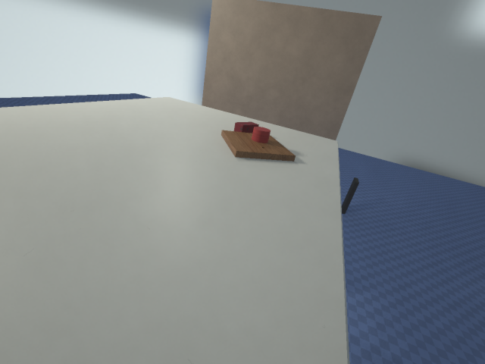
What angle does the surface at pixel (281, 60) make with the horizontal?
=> Approx. 90°.
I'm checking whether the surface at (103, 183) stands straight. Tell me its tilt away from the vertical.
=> Approx. 90°.
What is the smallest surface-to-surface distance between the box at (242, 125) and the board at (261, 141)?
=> Approx. 7 millimetres.
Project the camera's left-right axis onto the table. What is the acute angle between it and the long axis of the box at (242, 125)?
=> Approx. 45°.
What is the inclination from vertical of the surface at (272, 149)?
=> Approx. 90°.
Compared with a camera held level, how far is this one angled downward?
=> Approx. 26°.
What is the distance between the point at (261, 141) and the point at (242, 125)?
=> Approx. 75 millimetres.
